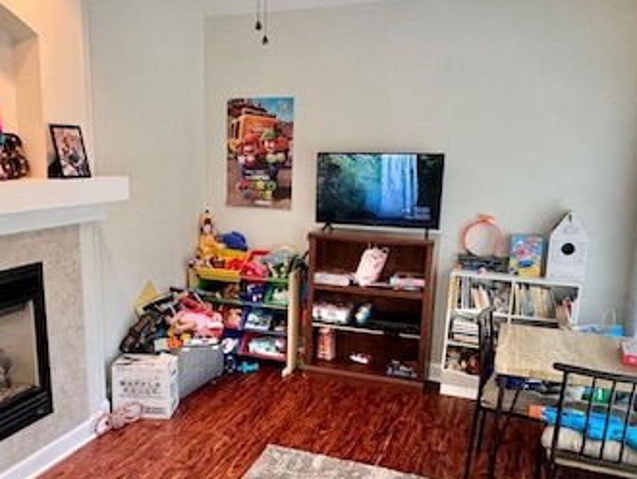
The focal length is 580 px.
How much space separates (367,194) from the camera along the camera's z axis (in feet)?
13.4

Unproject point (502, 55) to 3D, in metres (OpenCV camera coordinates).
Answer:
(1.15, -1.17, 3.91)

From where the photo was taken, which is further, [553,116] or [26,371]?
[553,116]

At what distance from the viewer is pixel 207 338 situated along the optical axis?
3932mm

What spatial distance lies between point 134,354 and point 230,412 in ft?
2.33

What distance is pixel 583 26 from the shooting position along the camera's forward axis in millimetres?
3746

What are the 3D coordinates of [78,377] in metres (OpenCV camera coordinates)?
(-1.31, 0.75, 2.96)

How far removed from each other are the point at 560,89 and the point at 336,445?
102 inches

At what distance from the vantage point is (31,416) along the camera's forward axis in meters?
2.65

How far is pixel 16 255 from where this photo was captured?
2.54 m

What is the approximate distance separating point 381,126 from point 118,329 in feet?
7.47

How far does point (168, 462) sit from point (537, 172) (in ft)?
9.48

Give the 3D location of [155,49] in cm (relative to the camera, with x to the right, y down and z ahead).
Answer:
(-111, -127, 385)

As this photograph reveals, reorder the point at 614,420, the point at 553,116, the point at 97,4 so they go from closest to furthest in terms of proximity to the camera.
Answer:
the point at 614,420
the point at 97,4
the point at 553,116

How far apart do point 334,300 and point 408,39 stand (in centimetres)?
189

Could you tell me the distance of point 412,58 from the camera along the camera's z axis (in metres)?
4.06

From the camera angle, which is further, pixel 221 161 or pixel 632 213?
pixel 221 161

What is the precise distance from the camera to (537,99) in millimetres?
3878

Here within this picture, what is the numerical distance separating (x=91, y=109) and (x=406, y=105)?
210cm

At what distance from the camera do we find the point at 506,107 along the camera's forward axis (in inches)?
155

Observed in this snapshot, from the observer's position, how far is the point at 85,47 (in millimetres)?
2978

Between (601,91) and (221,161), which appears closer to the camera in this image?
(601,91)

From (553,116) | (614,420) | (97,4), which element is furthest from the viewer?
(553,116)
